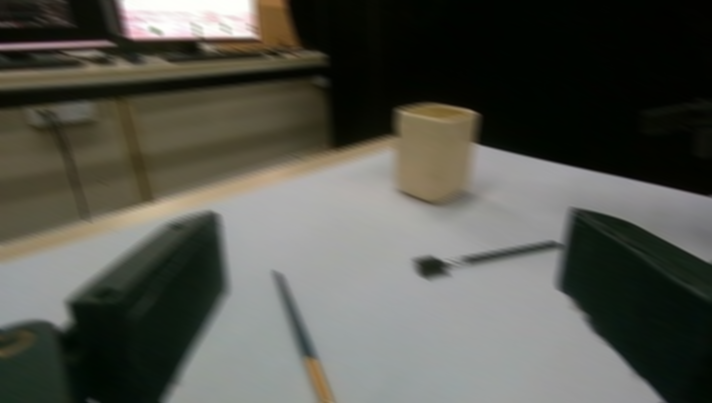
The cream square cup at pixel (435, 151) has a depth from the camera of 435 mm.
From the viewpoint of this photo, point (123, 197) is 1381 mm away.
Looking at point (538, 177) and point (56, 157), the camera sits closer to point (538, 177).
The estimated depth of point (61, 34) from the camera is 1346 mm.
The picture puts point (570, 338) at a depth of 270 mm.
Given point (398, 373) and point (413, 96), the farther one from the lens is point (413, 96).
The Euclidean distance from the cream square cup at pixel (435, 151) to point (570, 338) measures 240 mm.
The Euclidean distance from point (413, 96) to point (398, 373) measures 1346 mm.
